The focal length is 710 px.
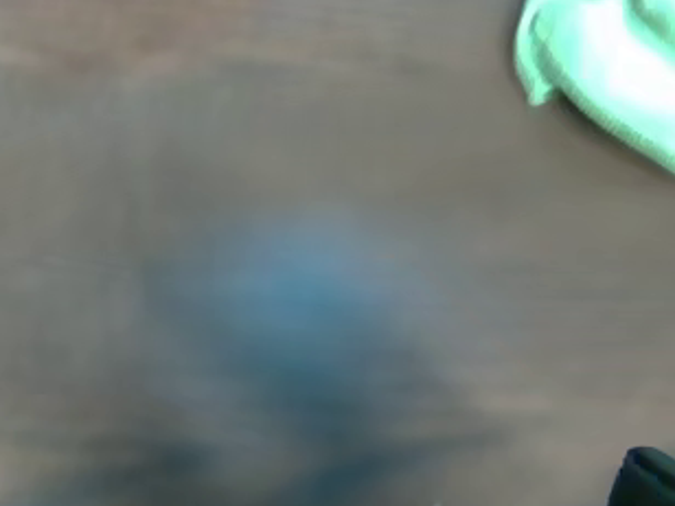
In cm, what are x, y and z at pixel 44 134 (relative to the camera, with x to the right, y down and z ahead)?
(-12.7, -5.1, 29.6)

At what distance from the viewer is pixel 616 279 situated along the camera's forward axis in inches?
12.20

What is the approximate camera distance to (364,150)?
0.324 metres

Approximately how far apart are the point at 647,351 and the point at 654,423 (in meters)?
0.030

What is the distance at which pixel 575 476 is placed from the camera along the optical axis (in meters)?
0.259

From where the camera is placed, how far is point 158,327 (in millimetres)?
259

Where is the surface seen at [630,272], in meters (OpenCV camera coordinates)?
(0.123, 0.008, 0.313)

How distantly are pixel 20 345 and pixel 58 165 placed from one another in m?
0.082

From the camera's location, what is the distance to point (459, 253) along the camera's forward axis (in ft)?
0.991

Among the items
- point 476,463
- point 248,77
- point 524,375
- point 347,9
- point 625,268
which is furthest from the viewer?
point 347,9

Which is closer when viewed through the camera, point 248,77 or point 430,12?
point 248,77

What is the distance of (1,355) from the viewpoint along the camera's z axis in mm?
241

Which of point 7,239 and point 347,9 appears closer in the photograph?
point 7,239

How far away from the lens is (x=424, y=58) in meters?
0.365

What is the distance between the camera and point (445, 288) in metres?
0.291

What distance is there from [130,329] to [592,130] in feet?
0.792

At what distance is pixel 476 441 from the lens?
0.849ft

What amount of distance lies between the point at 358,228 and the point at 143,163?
9.5 cm

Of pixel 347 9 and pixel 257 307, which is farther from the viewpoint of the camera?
pixel 347 9

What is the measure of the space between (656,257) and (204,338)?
0.649ft

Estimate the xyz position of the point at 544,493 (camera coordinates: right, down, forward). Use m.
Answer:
(0.070, 0.083, 0.253)

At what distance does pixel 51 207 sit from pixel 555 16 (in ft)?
0.833

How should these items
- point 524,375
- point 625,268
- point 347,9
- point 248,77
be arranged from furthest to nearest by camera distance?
point 347,9 > point 248,77 > point 625,268 > point 524,375
